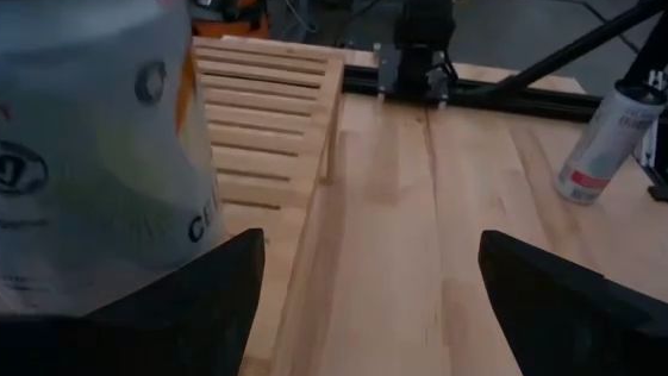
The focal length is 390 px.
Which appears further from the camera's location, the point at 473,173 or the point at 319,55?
the point at 473,173

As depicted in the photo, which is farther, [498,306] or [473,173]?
[473,173]

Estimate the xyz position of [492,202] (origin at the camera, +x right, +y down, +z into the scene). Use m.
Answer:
(0.207, 0.019, 0.496)

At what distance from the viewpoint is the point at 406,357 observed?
13.43 inches

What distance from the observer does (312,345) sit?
0.344 metres

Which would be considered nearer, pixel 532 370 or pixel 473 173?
pixel 532 370

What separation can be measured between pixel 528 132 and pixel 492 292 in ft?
1.992

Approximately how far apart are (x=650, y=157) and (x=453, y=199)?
35.9 centimetres

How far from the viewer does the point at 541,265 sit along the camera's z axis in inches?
3.16

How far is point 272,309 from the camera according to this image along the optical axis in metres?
0.185

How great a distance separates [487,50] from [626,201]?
114.23 inches

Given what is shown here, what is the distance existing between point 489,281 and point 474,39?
3.554 meters

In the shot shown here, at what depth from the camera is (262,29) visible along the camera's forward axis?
2.174 meters

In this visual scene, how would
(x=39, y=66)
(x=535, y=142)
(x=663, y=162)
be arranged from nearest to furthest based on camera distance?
1. (x=39, y=66)
2. (x=535, y=142)
3. (x=663, y=162)

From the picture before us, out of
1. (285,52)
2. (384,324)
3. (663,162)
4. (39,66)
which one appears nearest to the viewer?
(39,66)

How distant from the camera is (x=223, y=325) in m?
0.077

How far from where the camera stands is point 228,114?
0.305m

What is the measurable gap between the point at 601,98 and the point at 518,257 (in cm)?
78.2

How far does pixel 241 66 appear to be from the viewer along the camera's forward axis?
0.368 m

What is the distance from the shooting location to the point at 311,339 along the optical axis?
348 mm

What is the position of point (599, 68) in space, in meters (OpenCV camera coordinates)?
(2.121, -0.956, 2.972)

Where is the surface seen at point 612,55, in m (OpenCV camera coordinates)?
(2.410, -1.148, 3.211)

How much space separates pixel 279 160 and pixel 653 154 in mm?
625
